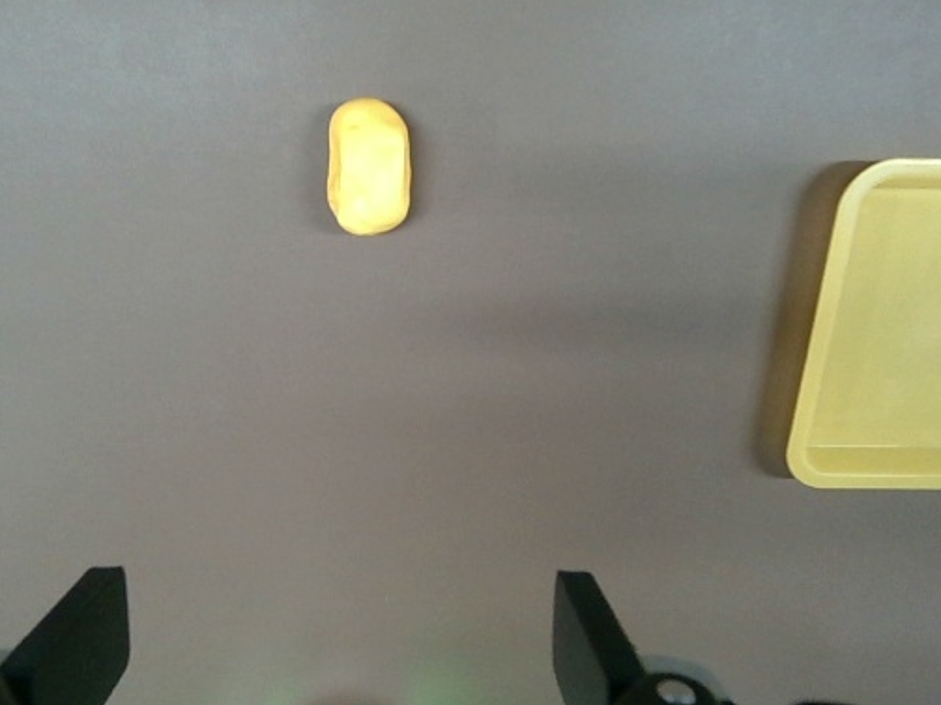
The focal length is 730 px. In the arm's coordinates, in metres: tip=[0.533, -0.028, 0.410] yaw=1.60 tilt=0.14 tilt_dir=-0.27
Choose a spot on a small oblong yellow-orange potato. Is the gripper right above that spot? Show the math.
Small oblong yellow-orange potato: pixel (367, 131)
Where the gripper would land: (396, 307)
Gap right in the picture ≈ -0.014 m
Gap up in the picture ≈ 0.126 m
Picture right, in the arm's axes = (cos(yaw), sin(yaw)) = (cos(1.60), sin(1.60)) = (-0.029, 1.000)
Picture up, in the arm's axes = (-sin(yaw), cos(yaw)) = (-1.000, -0.029)
Move = gap right · picture right + gap up · picture up = -0.014 · (-0.029, 1.000) + 0.126 · (-1.000, -0.029) = (-0.126, -0.018) m
Target = tip + move = (0.533, -0.028) + (-0.126, -0.018) = (0.407, -0.046) m
Length of the move = √((-0.126)² + (-0.018)²) = 0.127 m
Lined up (within 0.02 m)? 0.127 ≥ 0.02, so no
